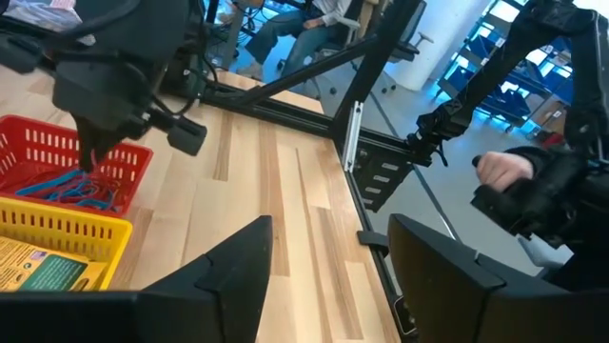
**How far must the end effector move forward until its tips are level with the red basket at x=39, y=144? Round it.**
24cm

**Which way in the onboard image, up or down, gets the tool pointing at the yellow basket at x=64, y=230?**
down

**Still short of the yellow basket at x=64, y=230 after the jaws advance 6cm straight ahead?**
yes

